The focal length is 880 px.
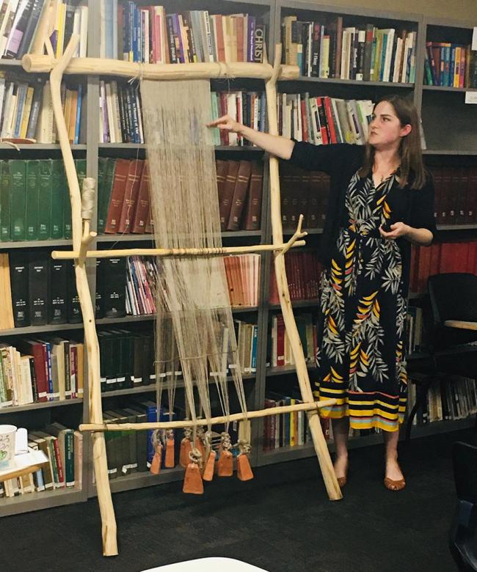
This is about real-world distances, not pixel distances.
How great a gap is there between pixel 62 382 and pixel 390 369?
53.8 inches

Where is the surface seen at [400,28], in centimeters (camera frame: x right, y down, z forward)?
(77, -122, 416)

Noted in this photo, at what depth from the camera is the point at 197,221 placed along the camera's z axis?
3.36m

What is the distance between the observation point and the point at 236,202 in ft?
12.3

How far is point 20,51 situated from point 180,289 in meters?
1.06

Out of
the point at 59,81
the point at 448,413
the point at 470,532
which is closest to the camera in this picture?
the point at 470,532

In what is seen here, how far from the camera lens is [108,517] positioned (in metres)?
3.15

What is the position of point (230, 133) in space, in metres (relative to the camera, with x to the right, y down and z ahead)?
(-0.04, -0.65, 3.70)

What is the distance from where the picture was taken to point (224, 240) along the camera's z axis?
12.9 ft

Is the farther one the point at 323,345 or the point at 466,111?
the point at 466,111

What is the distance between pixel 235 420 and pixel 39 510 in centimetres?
88

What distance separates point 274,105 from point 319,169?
35 centimetres

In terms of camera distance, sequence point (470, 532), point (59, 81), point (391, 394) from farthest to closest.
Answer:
point (391, 394), point (59, 81), point (470, 532)

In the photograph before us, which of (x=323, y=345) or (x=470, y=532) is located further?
(x=323, y=345)

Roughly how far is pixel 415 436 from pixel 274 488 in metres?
1.06

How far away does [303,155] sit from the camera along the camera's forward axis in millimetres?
3689

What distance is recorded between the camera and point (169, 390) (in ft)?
11.1

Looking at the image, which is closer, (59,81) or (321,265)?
(59,81)

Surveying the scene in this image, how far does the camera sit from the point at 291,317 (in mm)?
3625

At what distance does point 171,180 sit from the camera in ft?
10.8

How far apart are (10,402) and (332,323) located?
1.36 metres

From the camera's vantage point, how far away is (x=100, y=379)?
3328mm

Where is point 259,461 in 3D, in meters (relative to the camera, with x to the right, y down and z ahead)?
(0.10, 0.81, 4.04)
